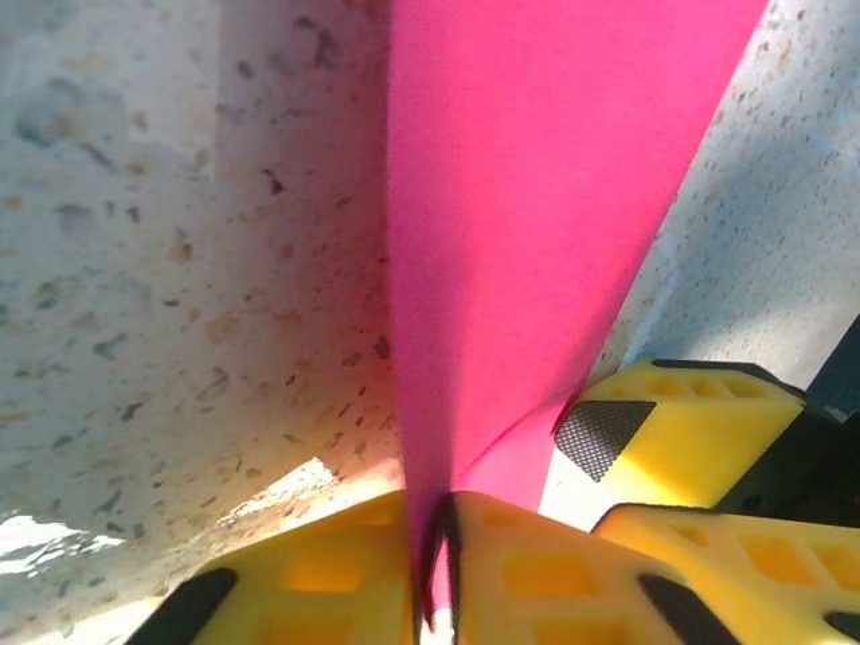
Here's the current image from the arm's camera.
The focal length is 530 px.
Estimate the distance between the fingertips and the pink paper at 538,202. Round it.
Answer:
2 inches.
